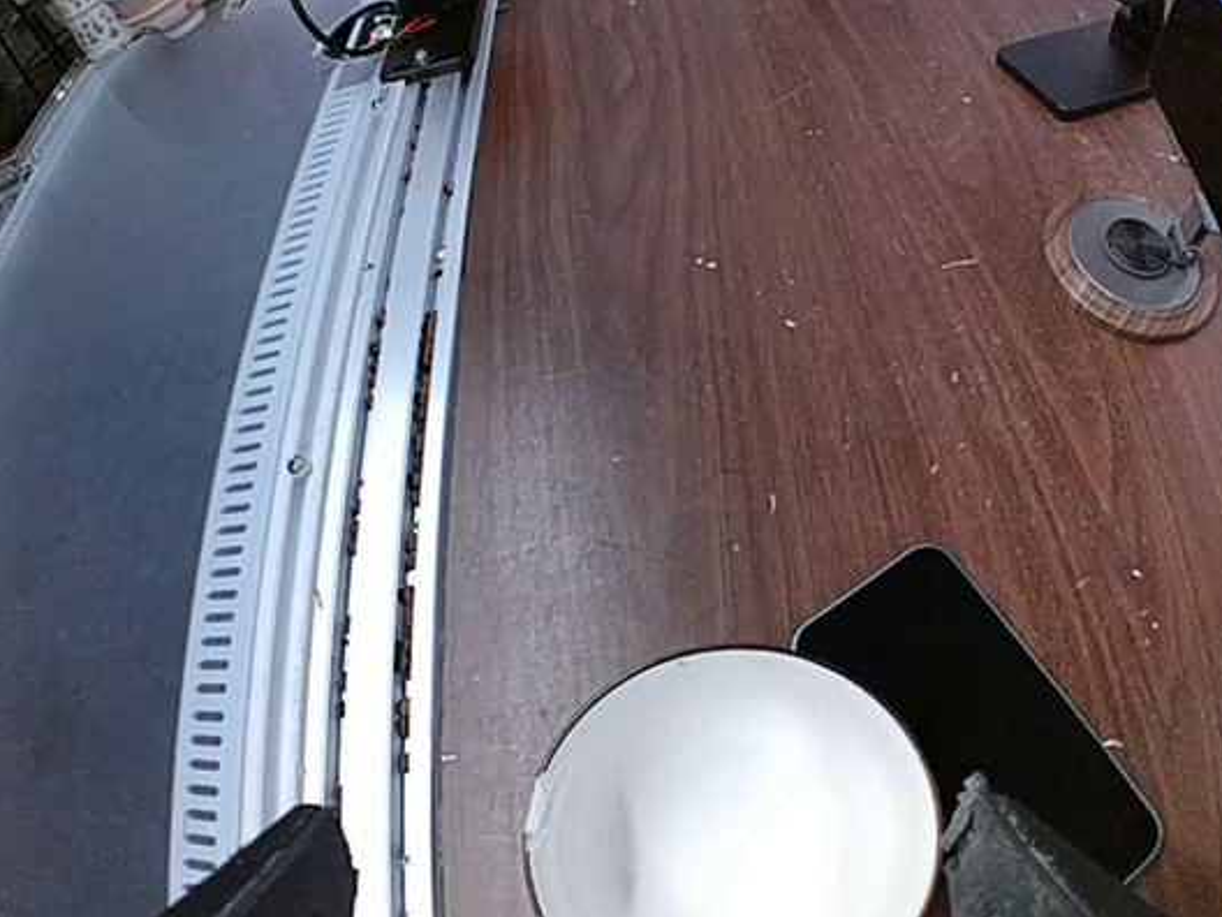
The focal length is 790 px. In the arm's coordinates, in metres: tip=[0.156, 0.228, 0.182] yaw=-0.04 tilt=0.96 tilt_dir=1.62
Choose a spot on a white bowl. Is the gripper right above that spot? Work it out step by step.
White bowl: pixel (732, 832)
Where the gripper would land: (709, 858)
Gap right in the picture ≈ 0.007 m
Gap up in the picture ≈ 0.007 m
Picture right, in the arm's axes = (cos(yaw), sin(yaw)) = (cos(-0.04), sin(-0.04)) = (0.999, -0.040)
Picture up, in the arm's axes = (-sin(yaw), cos(yaw)) = (0.040, 0.999)
Move = gap right * picture right + gap up * picture up = 0.007 * (0.999, -0.040) + 0.007 * (0.040, 0.999) = (0.007, 0.007) m
Target = tip + move = (0.156, 0.228) + (0.007, 0.007) = (0.163, 0.235) m
Distance to move = sqrt(0.007^2 + 0.007^2) = 0.010 m
Lined up (within 0.02 m)? 0.010 < 0.02, so yes
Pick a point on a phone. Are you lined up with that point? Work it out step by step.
Phone: pixel (917, 635)
Where the gripper would land: (709, 858)
Gap right in the picture ≈ 0.073 m
Gap up in the picture ≈ 0.072 m
Picture right, in the arm's axes = (cos(yaw), sin(yaw)) = (cos(-0.04), sin(-0.04)) = (0.999, -0.040)
Picture up, in the arm's axes = (-sin(yaw), cos(yaw)) = (0.040, 0.999)
Move = gap right * picture right + gap up * picture up = 0.073 * (0.999, -0.040) + 0.072 * (0.040, 0.999) = (0.076, 0.069) m
Target = tip + move = (0.156, 0.228) + (0.076, 0.069) = (0.232, 0.297) m
Distance to move = sqrt(0.076^2 + 0.069^2) = 0.103 m
Lined up (within 0.02 m)? 0.103 >= 0.02, so no
